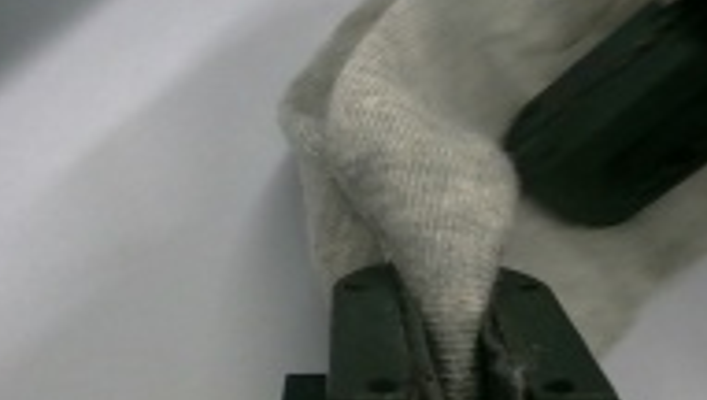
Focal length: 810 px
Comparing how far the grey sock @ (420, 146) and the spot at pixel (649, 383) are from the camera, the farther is the spot at pixel (649, 383).
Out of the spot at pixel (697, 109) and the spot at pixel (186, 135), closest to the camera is the spot at pixel (697, 109).
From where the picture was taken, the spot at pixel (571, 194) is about 13.3 cm away.
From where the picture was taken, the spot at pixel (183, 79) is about 15.3 cm away.
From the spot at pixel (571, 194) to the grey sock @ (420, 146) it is 3.2 cm.
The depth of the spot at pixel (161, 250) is 13.9 cm.
